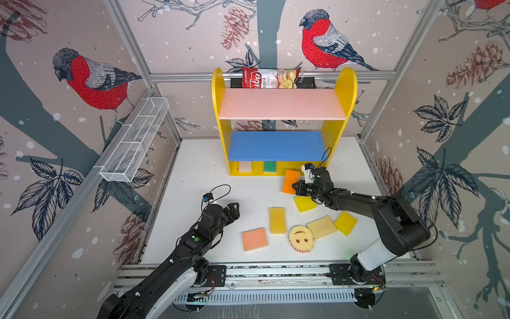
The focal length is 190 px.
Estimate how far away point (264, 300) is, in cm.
70.5
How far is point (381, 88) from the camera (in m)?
1.019
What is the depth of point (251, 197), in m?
0.968
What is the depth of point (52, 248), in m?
0.492
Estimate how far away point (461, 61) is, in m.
0.636
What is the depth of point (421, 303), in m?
0.698
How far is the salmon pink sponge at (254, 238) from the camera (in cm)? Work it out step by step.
Real size ≈ 10.4 cm
Edge pixels: (243, 241), (266, 236)
Size in the image = √((266 − 243)² + (241 − 236)²) = 24 px
Distance from the camera = focal length × real size ÷ size in the image = 190 × 10.4 ÷ 24 = 82.3 cm
